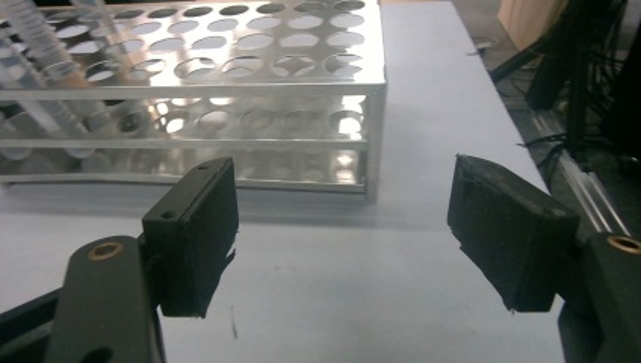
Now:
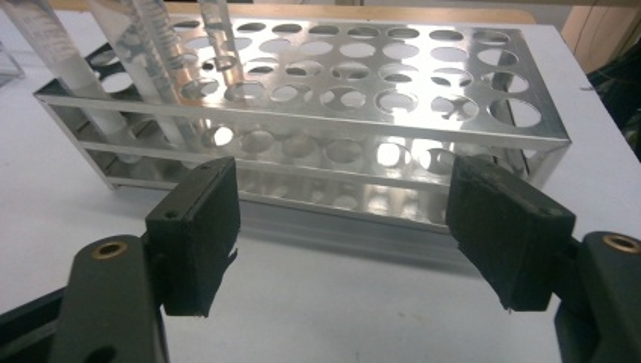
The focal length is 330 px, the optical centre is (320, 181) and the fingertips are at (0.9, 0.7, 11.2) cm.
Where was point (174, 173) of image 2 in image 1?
[81, 162]
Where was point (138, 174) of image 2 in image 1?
[30, 169]
